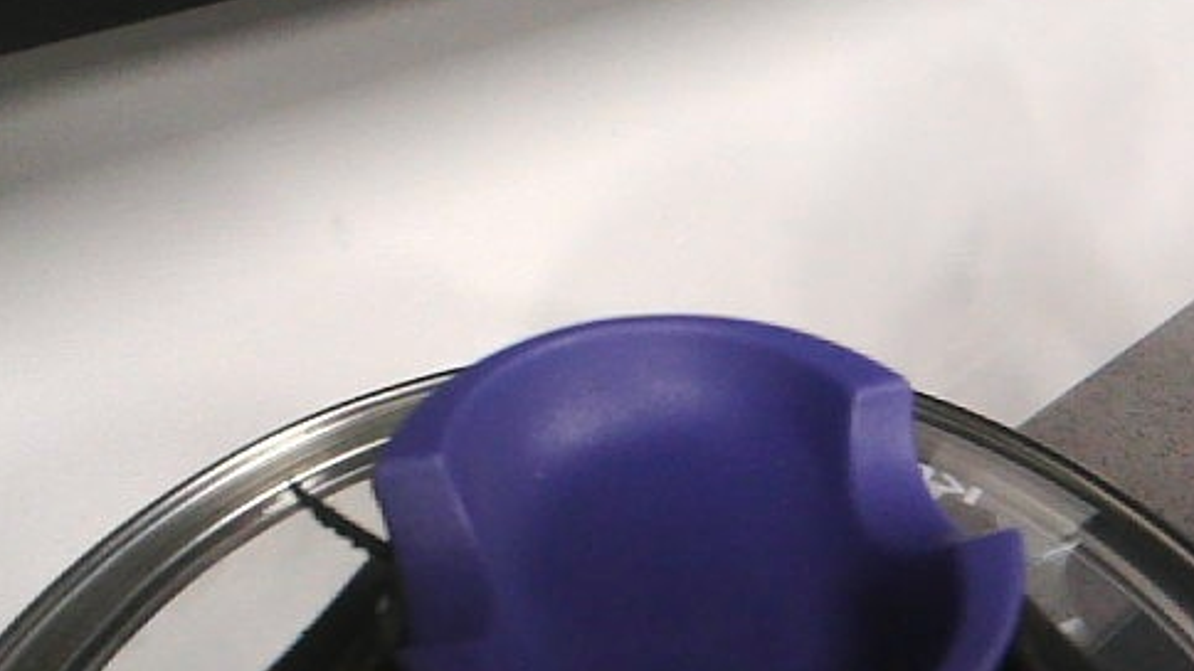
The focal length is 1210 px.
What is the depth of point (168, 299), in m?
0.273
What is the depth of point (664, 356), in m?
0.126
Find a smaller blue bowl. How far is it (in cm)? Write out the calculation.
Location: (694, 590)
Edge pixels: (407, 603), (951, 524)
Size in pixels = sqrt((951 - 407)^2 + (603 - 524)^2) = 550 px
True size: about 4.8 cm
Distance = focal length * true size / size in pixels = 1210 * 4.8 / 550 = 10.6 cm
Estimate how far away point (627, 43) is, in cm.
33.8
